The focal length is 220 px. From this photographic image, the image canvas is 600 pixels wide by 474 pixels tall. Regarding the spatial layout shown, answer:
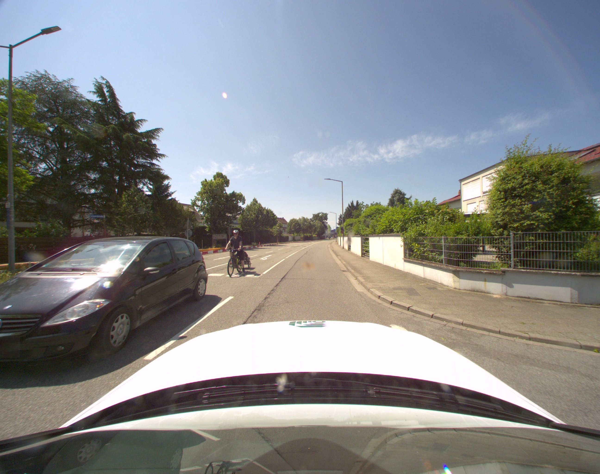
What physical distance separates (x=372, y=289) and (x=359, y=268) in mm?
4169

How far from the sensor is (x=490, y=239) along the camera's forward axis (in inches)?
248

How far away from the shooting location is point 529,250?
5.53 meters

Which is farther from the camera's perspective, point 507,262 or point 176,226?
point 176,226

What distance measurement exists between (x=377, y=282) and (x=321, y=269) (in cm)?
406

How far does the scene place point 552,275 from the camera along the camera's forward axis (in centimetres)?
485

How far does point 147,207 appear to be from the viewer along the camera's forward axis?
2188 centimetres

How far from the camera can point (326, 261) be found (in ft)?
48.1

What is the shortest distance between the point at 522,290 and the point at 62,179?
34904 mm

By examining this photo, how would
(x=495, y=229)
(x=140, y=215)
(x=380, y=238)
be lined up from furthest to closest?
1. (x=140, y=215)
2. (x=380, y=238)
3. (x=495, y=229)

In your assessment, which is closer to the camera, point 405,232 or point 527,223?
point 527,223

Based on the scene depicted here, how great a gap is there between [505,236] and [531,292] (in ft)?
4.52

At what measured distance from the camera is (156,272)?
12.0ft

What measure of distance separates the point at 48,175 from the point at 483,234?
121 feet

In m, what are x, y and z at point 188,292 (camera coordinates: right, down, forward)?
(-2.68, 1.30, 5.18)

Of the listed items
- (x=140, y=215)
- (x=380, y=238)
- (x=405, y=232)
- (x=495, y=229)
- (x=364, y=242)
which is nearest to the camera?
(x=495, y=229)

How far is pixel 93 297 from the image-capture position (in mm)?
2846

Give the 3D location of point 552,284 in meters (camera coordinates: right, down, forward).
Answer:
(5.38, 1.05, 4.86)

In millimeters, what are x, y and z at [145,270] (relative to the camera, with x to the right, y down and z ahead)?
(-2561, 552, 3630)

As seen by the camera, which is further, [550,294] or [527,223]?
[527,223]

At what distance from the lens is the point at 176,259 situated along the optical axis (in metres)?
4.66

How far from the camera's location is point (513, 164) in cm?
568

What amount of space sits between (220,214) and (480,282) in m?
32.1
